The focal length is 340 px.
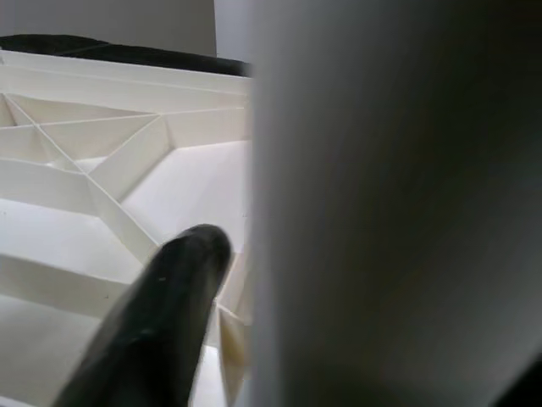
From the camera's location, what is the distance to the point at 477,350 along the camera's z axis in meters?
0.076

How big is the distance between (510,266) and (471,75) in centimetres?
3.4

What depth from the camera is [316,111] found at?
8.7cm

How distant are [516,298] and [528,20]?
0.048m

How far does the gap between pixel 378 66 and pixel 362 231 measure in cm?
3.1

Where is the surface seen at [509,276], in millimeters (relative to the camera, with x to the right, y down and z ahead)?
(43, 14, 62)

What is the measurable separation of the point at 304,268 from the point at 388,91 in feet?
0.147

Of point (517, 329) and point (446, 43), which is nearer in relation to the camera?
point (446, 43)

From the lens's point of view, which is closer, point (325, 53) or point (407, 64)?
point (407, 64)

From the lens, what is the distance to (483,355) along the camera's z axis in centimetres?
7.7

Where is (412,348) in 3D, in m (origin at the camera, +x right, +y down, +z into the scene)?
(0.029, 0.030, 0.069)

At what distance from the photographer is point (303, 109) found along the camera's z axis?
9.6 cm

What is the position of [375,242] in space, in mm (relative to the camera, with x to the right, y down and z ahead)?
(20, 8, 65)

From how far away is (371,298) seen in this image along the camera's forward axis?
0.067 metres

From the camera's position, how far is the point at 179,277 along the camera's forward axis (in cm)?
7.0

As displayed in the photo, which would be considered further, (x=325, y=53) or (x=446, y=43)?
(x=325, y=53)

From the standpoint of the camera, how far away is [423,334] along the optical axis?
0.068m

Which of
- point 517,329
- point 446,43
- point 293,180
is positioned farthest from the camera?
point 293,180

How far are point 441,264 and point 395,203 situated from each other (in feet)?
0.046

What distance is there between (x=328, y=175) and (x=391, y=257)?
0.077 ft

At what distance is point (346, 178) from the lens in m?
0.070

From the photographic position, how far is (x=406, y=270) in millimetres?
63

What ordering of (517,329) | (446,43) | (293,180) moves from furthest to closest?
(293,180) → (517,329) → (446,43)
